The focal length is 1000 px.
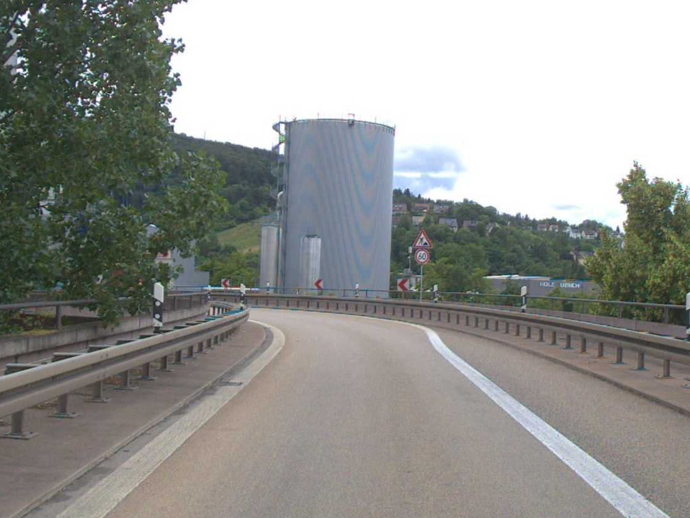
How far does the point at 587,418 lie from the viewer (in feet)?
37.5

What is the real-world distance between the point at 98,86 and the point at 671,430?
1172cm

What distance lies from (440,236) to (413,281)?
3.18m

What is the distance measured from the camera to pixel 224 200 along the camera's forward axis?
14.7 meters

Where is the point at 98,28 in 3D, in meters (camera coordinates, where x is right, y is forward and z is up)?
(-3.33, 13.90, 2.99)

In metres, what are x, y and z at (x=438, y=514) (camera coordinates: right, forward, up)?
(0.62, 6.63, -1.62)

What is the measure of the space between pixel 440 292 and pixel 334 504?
30.4 m

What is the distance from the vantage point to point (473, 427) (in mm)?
10651

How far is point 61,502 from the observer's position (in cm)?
690

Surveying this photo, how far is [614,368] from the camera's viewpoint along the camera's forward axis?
56.0 ft

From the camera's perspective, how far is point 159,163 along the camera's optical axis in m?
13.8

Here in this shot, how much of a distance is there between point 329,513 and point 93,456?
2.64 metres

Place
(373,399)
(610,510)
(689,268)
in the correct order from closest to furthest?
(610,510) < (373,399) < (689,268)

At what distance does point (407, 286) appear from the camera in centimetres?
4323

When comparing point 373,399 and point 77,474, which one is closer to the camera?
point 77,474

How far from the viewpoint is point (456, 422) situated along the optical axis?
36.4 feet

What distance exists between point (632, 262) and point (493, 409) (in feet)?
63.6

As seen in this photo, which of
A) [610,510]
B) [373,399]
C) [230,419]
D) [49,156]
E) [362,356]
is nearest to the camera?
[610,510]

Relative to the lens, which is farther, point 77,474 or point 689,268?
point 689,268

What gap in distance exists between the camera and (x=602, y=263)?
107 ft

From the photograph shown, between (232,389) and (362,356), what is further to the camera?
(362,356)

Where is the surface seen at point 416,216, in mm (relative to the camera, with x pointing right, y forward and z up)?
(2910, 40801, 1650)

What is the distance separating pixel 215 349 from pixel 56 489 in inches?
538
